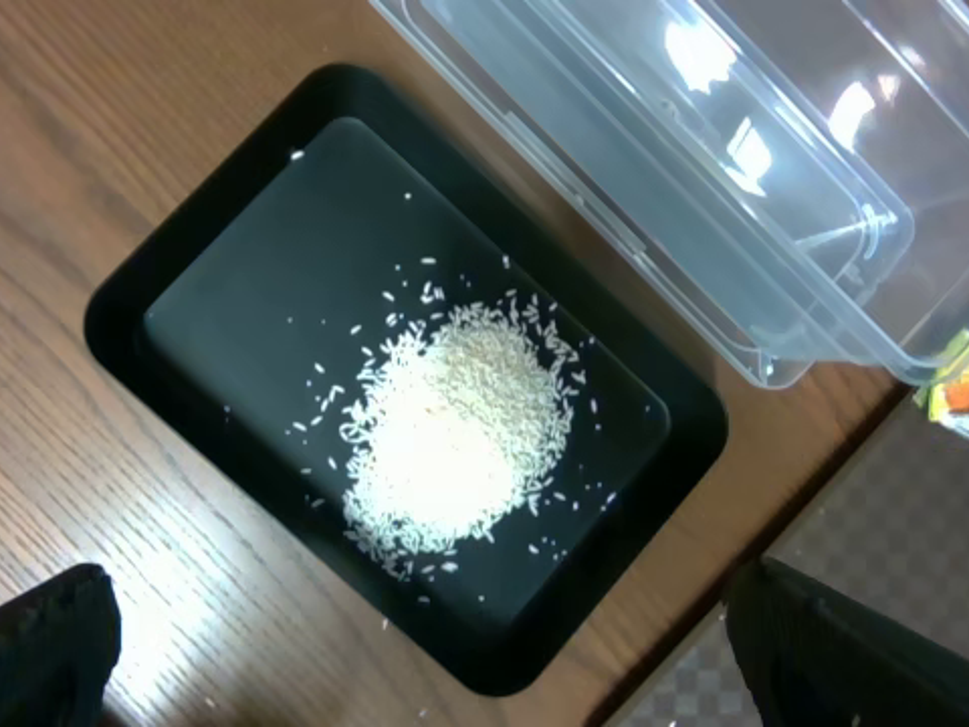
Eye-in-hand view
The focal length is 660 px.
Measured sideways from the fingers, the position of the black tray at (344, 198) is 4.0 cm left.
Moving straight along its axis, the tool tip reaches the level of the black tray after 28.1 cm.
